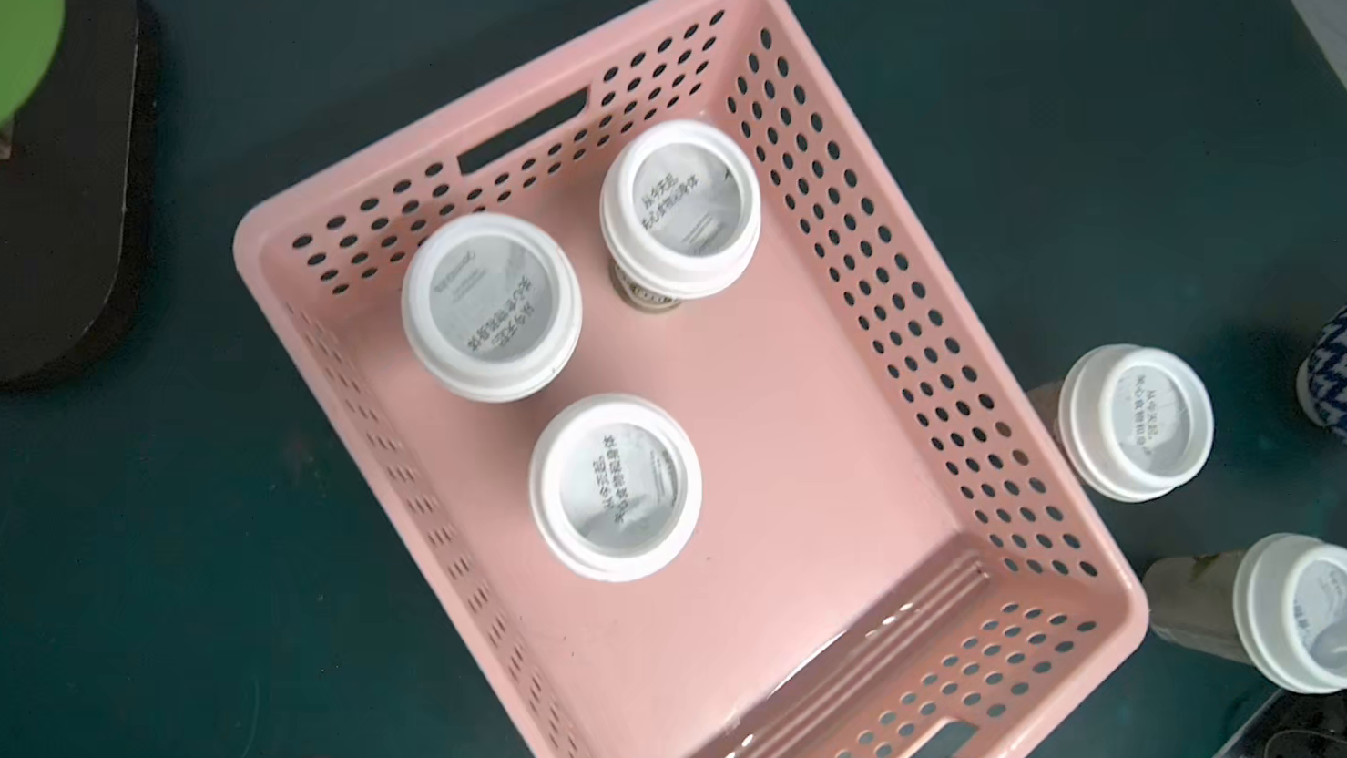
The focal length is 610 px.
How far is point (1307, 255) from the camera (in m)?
0.41
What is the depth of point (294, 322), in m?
0.23
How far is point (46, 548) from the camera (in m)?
0.28
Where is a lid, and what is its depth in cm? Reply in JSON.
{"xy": [1309, 597], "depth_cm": 29.6}
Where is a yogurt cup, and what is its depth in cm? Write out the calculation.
Position in the image: (489, 293)
Opposite edges: (428, 370), (556, 243)
Span in pixels = sqrt((556 - 428)**2 + (370 - 243)**2) = 180 px
Actual span ~ 6.9 cm
Distance from the camera = focal length * actual span / span in pixels = 610 * 6.9 / 180 = 23.4 cm
